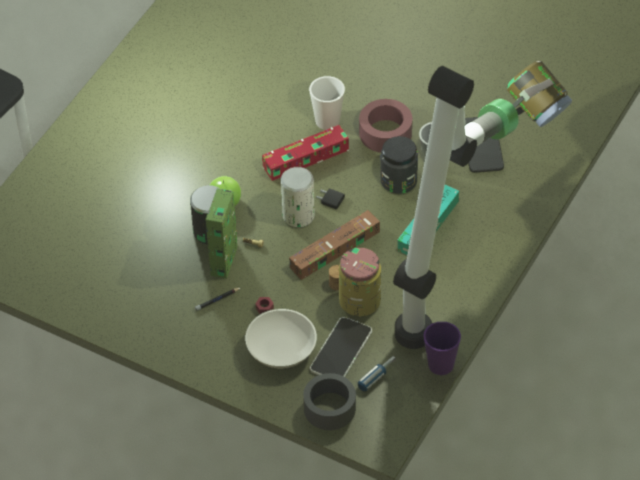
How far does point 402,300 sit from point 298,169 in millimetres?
346

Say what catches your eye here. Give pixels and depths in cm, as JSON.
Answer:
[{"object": "bowl", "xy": [281, 338], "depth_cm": 446.4}, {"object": "jar", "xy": [359, 282], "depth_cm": 441.4}]

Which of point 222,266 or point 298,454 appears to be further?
point 298,454

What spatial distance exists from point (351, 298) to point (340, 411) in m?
0.266

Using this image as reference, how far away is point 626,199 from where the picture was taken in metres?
5.766

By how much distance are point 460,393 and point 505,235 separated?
85.3cm

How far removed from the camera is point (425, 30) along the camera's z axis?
5.004 meters

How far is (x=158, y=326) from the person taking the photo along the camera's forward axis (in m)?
4.493

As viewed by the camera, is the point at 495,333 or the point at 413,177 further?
the point at 495,333

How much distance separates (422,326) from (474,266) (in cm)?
22.3

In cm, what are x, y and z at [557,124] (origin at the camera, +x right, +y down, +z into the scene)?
(51.1, -24.9, 481.9)

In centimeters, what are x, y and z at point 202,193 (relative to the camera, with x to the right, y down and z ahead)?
(-24.0, -9.5, 456.8)

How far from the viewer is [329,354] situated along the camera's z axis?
443.2 centimetres

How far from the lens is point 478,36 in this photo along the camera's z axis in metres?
4.989

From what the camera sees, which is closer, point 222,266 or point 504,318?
point 222,266

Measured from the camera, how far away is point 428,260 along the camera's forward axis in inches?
168.48

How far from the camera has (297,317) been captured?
446.4 centimetres

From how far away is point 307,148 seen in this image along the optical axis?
15.529ft
